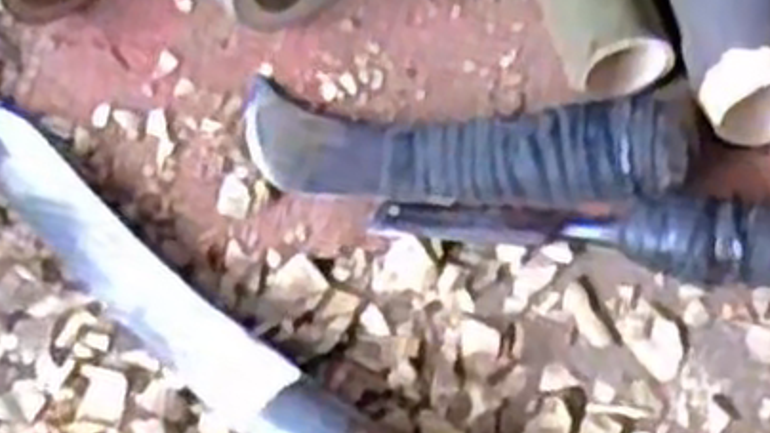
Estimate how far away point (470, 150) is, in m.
0.622
